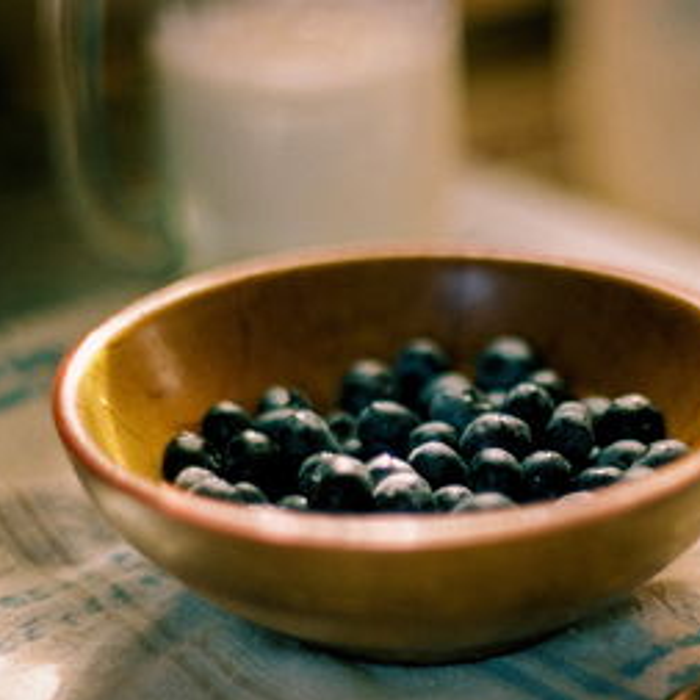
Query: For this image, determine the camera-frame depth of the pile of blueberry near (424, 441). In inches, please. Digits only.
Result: 17.5
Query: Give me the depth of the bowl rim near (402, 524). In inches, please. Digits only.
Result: 15.0
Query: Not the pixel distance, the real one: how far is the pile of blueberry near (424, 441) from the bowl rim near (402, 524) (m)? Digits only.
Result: 0.066
